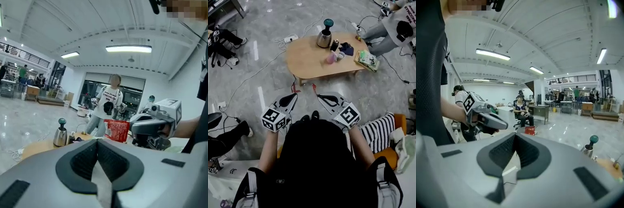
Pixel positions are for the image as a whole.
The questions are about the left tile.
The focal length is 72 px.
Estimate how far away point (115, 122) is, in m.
0.17
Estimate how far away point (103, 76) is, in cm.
387.8
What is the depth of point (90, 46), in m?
2.24
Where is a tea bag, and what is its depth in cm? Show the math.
Location: (116, 129)
Edge pixels: (105, 129), (128, 132)
Span in the image = sqrt((128 - 105)^2 + (132 - 129)^2) = 23 px
Physical span ≈ 5.5 cm
Distance from the camera = focal length * physical span / span in the image = 72 * 5.5 / 23 = 17.2 cm
